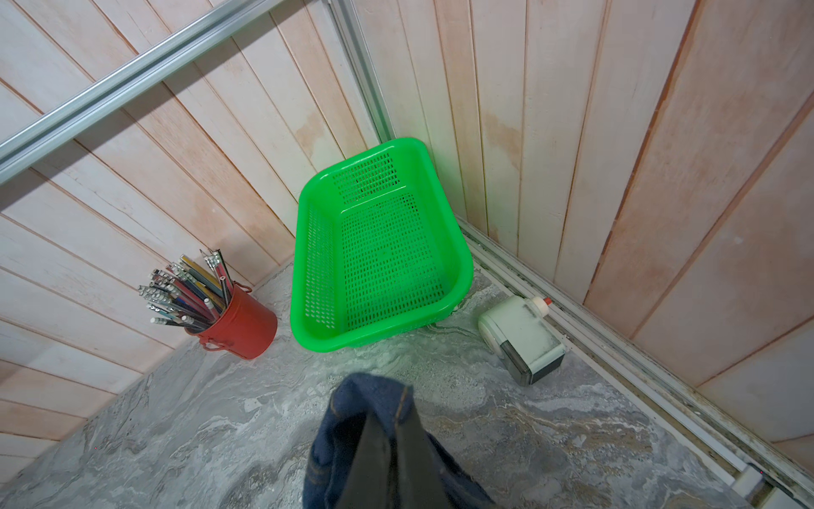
1. How wide must the gripper open to fit around the green perforated basket at (383,258)?
[a] 10.5 inches
[b] 22.5 inches
a
